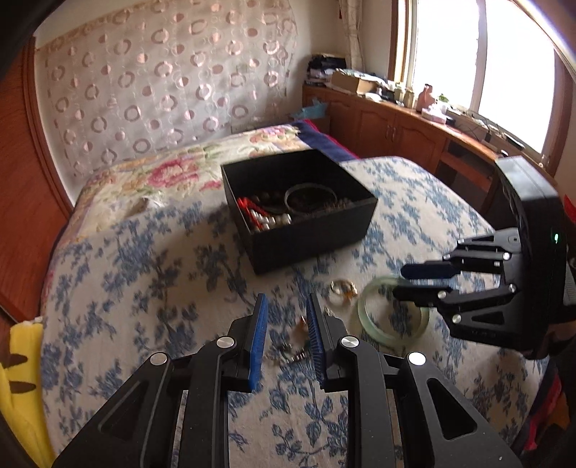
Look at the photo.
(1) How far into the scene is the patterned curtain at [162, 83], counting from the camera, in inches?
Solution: 48.0 inches.
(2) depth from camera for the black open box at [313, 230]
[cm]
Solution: 18.8 centimeters.
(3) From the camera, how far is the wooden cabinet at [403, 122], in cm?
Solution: 112.5 centimeters.
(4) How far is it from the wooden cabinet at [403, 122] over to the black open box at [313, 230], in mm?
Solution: 1415 millimeters.
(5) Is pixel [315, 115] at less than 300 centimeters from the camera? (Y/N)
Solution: Y.
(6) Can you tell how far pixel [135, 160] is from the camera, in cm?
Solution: 100.8 centimeters.
